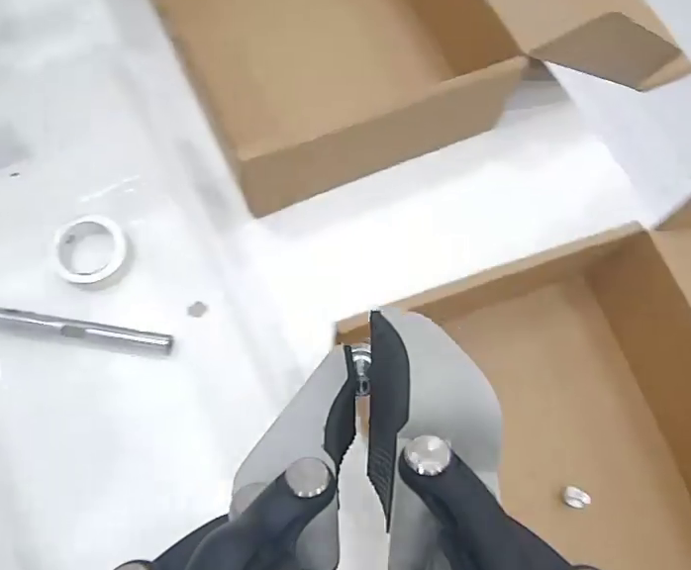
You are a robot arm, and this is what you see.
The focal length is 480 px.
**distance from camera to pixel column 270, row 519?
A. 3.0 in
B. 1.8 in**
A

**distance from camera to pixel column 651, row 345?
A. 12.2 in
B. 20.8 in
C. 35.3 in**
A

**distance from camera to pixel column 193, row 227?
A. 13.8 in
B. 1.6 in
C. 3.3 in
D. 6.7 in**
A

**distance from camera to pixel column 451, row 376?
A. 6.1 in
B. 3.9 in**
B

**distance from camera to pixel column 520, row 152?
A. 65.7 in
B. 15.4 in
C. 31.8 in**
B

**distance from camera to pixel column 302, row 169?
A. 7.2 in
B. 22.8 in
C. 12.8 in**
C

